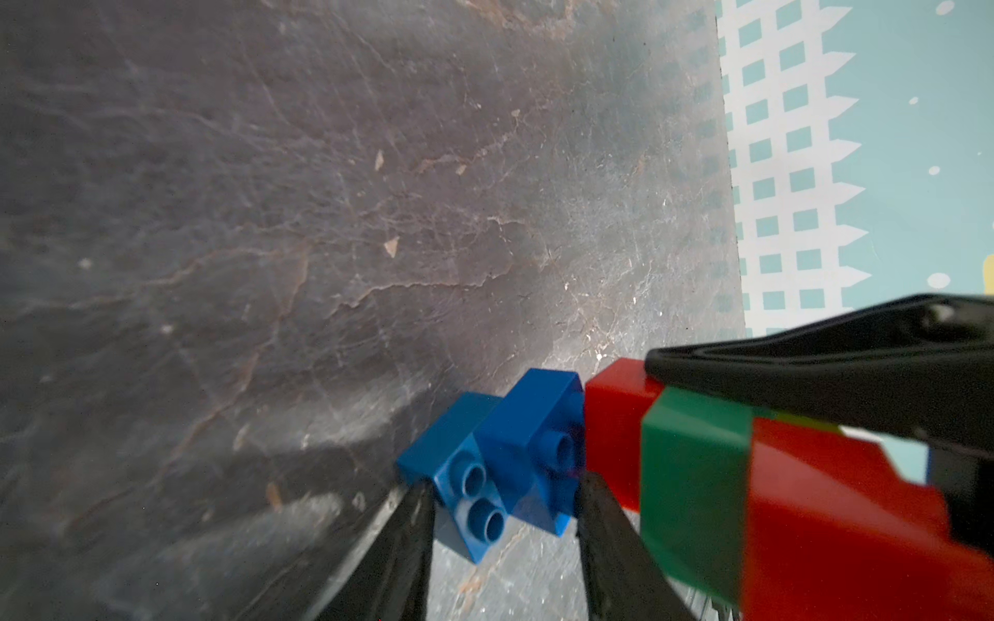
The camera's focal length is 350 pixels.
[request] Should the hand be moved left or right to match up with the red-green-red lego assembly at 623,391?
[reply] right
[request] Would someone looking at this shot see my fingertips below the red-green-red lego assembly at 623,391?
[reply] yes
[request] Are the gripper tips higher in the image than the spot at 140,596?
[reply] yes
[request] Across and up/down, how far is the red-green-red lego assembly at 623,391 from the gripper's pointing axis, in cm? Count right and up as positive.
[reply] (3.3, 2.5)
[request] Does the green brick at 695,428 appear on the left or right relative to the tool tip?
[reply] right
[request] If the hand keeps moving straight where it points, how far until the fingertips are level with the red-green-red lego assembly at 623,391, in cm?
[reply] 1.1
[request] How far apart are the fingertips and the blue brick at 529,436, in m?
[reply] 0.018
